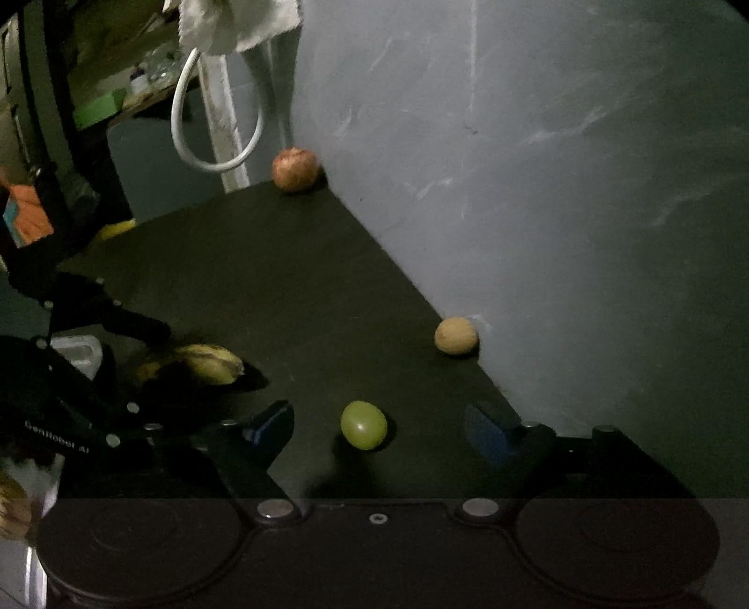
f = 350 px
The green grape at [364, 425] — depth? 7.2in
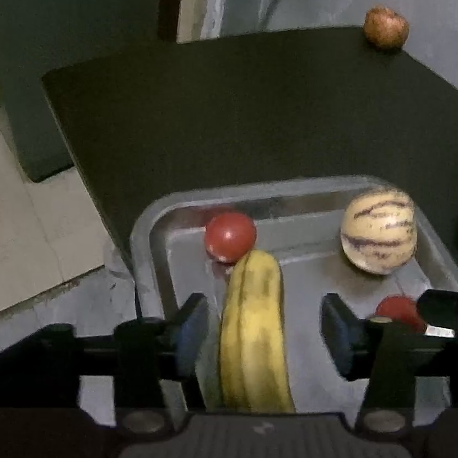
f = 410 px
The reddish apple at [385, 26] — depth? 19.4in
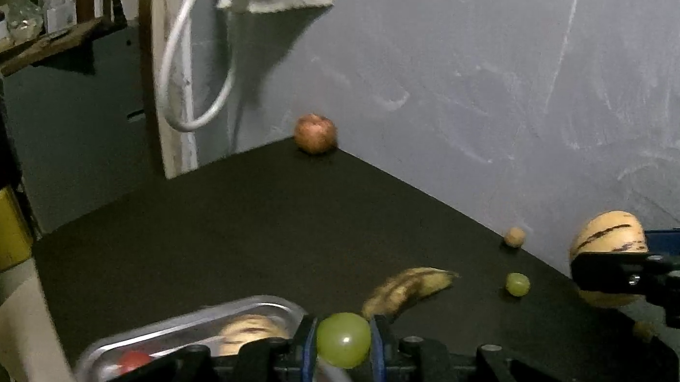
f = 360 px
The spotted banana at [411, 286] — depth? 12.6in
